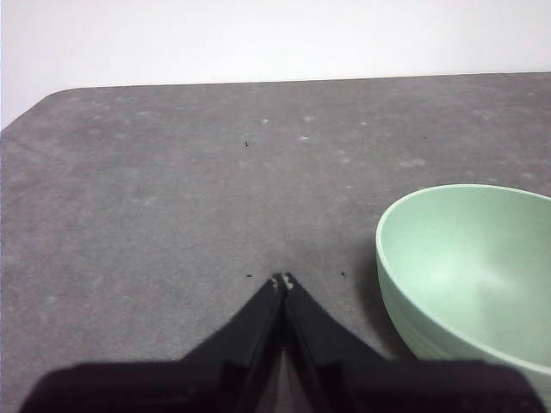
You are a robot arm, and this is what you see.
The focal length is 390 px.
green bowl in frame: yes
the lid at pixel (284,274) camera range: not in view
